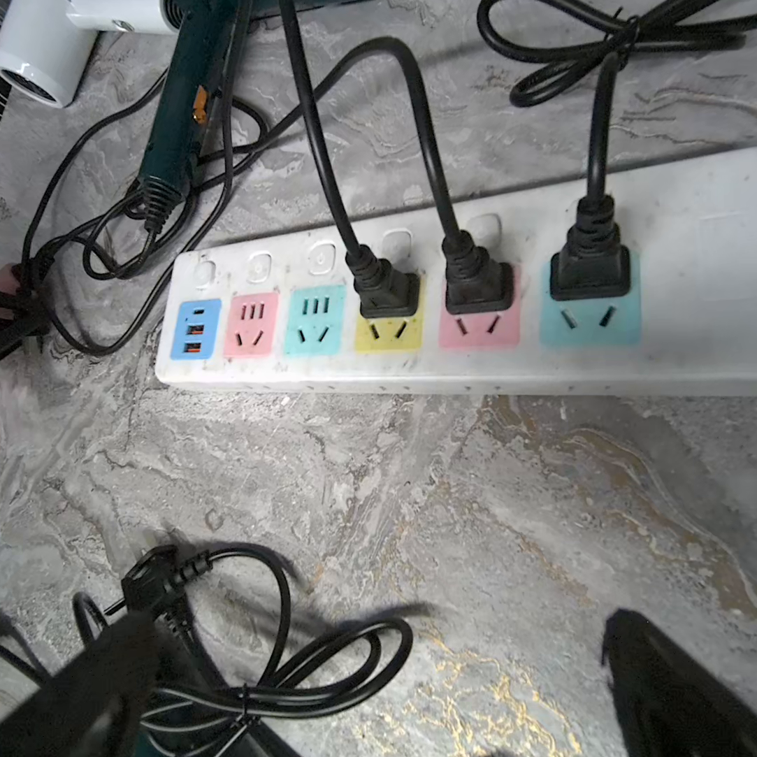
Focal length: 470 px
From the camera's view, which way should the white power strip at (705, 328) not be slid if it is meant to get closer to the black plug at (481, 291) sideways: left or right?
Right

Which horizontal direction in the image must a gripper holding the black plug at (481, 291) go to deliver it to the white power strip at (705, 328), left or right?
Right

